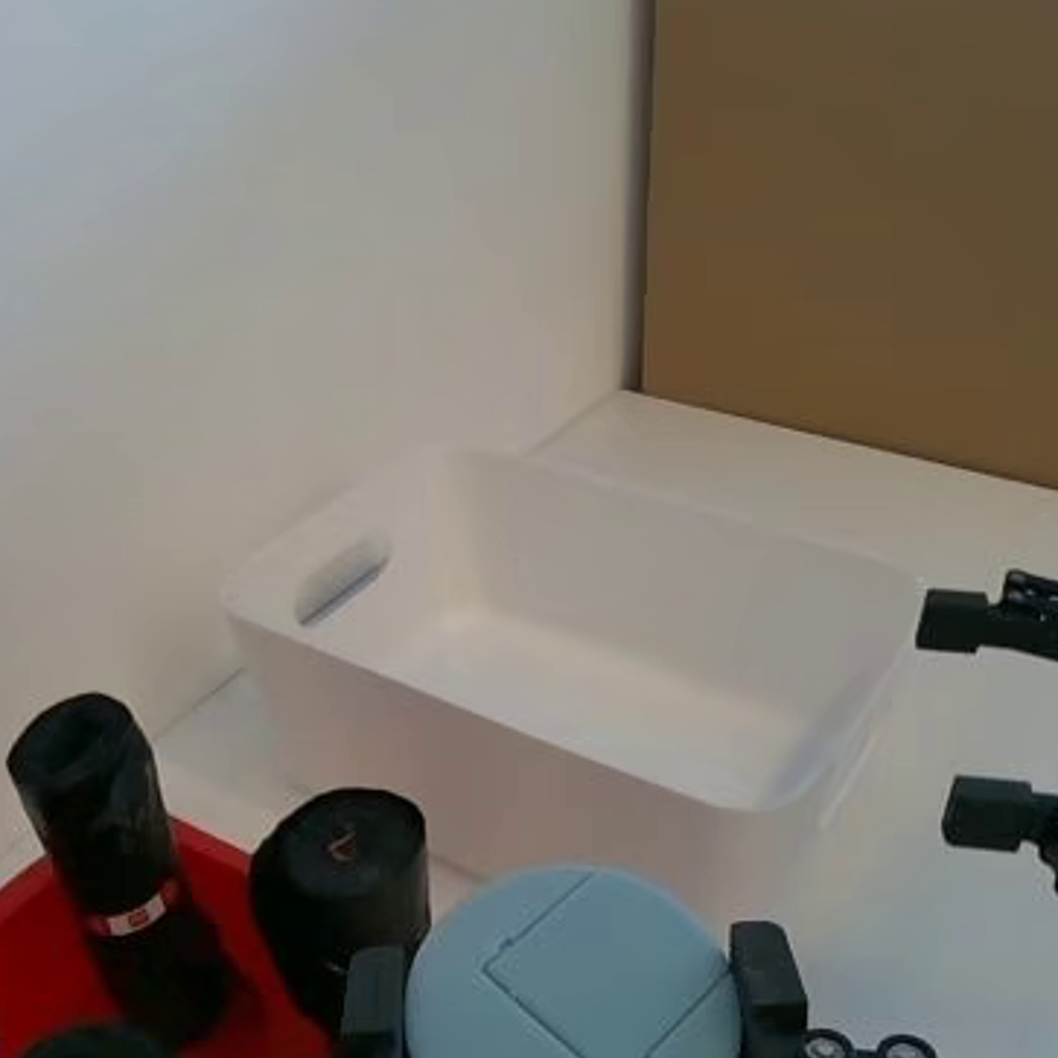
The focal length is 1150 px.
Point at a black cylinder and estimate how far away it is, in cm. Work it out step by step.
Pixel: (83, 765)
Endpoints: (71, 896), (172, 851)
Size in pixels = √((172 − 71)² + (896 − 851)²) = 111 px
Real size ≈ 3.6 cm
Distance = focal length × real size ÷ size in pixels = 1150 × 3.6 ÷ 111 = 37.3 cm
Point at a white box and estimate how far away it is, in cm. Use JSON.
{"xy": [593, 671], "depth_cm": 66.5}
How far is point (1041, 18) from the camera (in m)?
0.697
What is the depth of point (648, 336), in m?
0.946
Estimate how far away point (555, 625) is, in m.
0.682
